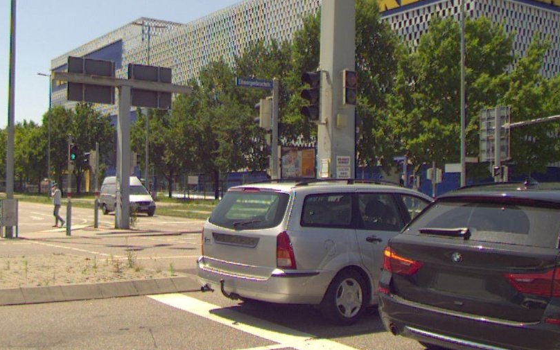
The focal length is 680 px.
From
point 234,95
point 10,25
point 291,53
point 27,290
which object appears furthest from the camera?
point 234,95

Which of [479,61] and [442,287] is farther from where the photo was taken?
[479,61]

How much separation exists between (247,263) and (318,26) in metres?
6.09

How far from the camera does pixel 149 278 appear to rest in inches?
348

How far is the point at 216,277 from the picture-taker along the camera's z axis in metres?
6.97

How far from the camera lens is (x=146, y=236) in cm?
2028

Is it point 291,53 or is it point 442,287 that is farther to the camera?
point 291,53

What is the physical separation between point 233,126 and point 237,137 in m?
1.21

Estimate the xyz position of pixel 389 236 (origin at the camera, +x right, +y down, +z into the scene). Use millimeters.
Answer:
(785, 439, 5216)

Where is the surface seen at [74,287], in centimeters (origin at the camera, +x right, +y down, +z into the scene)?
(-254, 135, 816)

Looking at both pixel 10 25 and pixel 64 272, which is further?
pixel 10 25

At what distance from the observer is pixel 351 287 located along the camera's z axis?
5448mm

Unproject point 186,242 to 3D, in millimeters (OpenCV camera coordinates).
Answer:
(-1012, 707, 7282)

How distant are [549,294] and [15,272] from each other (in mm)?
6607

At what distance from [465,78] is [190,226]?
50.9m

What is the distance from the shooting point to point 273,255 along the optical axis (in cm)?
679

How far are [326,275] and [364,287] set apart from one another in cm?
193

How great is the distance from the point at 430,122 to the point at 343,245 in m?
47.0

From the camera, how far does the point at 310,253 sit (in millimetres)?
6949

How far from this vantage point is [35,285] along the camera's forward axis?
26.0 feet

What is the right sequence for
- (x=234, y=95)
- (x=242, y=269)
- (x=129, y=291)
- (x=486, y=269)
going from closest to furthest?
(x=486, y=269), (x=242, y=269), (x=129, y=291), (x=234, y=95)

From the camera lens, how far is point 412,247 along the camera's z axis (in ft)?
16.9

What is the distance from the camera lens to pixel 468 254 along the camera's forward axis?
4.77 m
